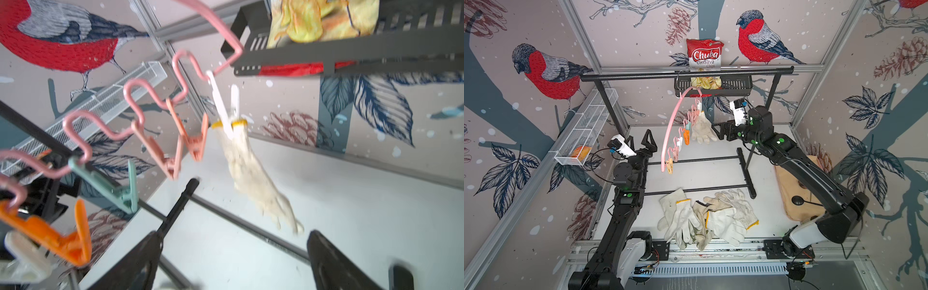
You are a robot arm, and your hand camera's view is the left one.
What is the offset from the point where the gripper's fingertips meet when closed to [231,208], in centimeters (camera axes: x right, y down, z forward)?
(-0.5, 14.0, 41.9)

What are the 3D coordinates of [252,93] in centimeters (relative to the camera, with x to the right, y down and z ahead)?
(7.3, -17.3, 60.0)

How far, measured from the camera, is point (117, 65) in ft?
1.809

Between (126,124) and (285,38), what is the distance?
604 millimetres

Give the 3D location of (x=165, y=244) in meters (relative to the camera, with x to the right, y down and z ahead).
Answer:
(-0.213, 0.296, 0.511)

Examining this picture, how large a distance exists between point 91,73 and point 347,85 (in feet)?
2.423

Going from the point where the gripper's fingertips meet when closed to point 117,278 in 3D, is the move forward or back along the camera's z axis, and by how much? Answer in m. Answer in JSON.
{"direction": "back", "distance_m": 0.031}

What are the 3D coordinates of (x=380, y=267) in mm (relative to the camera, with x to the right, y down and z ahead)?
(298, 233, 327)

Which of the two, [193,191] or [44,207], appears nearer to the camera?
[44,207]

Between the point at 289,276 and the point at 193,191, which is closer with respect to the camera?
the point at 289,276

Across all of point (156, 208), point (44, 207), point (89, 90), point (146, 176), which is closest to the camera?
point (44, 207)

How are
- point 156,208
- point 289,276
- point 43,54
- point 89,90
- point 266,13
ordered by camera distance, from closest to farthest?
point 266,13 < point 289,276 < point 43,54 < point 89,90 < point 156,208

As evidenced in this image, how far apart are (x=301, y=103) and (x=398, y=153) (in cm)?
27.9

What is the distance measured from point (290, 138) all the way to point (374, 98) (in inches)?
10.76

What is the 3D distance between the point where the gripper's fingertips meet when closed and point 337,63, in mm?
261

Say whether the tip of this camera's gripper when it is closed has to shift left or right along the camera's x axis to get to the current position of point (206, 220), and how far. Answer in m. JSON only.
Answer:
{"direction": "left", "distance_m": 0.085}

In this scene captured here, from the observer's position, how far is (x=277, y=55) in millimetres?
262

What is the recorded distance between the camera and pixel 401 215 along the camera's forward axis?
0.367 meters

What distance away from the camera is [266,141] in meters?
0.652

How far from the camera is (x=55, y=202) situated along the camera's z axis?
22.7 centimetres

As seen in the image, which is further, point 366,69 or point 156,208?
point 156,208

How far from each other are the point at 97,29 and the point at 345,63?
667 mm

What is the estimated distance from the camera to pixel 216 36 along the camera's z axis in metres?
0.516

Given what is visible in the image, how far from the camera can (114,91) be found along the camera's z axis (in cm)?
52.0

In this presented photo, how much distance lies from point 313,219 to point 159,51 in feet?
2.431

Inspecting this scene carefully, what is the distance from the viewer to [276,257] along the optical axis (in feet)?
1.299

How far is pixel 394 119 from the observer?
15.76 inches
